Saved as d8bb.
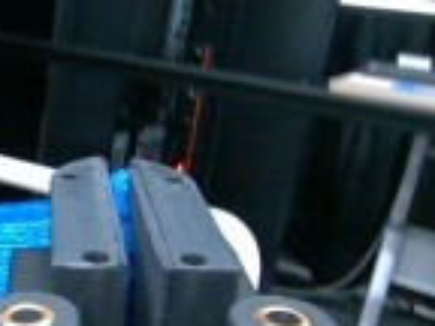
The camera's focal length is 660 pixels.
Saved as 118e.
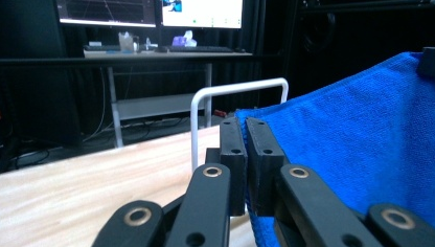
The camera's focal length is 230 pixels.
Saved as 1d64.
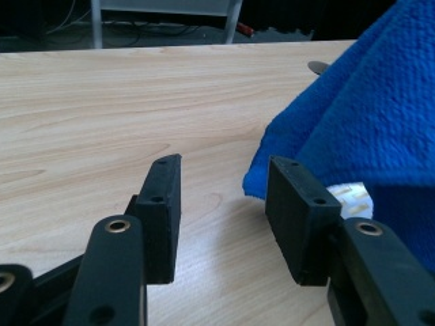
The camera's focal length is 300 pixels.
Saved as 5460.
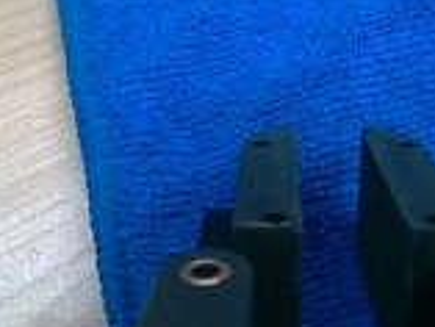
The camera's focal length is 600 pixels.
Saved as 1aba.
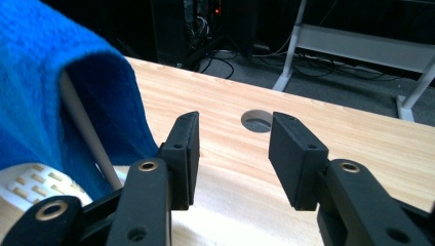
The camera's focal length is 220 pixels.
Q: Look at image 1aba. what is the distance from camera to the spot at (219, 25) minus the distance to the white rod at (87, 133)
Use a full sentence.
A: Depth-wise, the spot at (219, 25) exceeds the white rod at (87, 133) by 1.76m.
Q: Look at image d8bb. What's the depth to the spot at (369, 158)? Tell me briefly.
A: The scene depth at the spot at (369, 158) is 2.05m.
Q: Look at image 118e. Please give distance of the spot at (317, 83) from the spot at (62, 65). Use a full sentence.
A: The real-world distance between the spot at (317, 83) and the spot at (62, 65) is approximately 1.43m.
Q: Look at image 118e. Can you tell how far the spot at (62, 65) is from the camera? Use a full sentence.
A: The range from the camera to the spot at (62, 65) is 0.91m.
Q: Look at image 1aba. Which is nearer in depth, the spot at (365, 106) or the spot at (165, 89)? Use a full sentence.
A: Comparing the spot at (365, 106) and the spot at (165, 89), the smaller distance from the camera belongs to the spot at (165, 89).
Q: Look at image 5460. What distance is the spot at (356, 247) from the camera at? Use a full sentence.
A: From where the picture was taken, the spot at (356, 247) is about 0.10m away.
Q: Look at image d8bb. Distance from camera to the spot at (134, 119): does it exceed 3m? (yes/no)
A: No.
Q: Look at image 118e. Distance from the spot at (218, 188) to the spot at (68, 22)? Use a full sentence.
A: As the crow flies, the spot at (68, 22) to the spot at (218, 188) is 1.59m.
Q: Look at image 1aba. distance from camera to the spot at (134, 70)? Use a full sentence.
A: The distance between the lens and the spot at (134, 70) is 0.43m.
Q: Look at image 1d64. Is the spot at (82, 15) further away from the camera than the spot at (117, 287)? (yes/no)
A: Yes.
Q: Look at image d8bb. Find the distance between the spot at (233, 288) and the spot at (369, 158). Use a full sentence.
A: The spot at (233, 288) and the spot at (369, 158) sit about 2.01m from each other.
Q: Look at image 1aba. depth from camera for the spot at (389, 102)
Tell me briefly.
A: The spot at (389, 102) is at a depth of 1.42m.
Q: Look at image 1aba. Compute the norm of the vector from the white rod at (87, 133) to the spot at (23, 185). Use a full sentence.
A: From the white rod at (87, 133) to the spot at (23, 185) it is 0.17m.
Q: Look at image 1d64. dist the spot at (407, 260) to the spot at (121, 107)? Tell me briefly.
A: The spot at (407, 260) and the spot at (121, 107) are 0.26m apart.
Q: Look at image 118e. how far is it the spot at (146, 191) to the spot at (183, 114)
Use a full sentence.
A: The estimated distance from the spot at (183, 114) to the spot at (146, 191) is 2.01m.
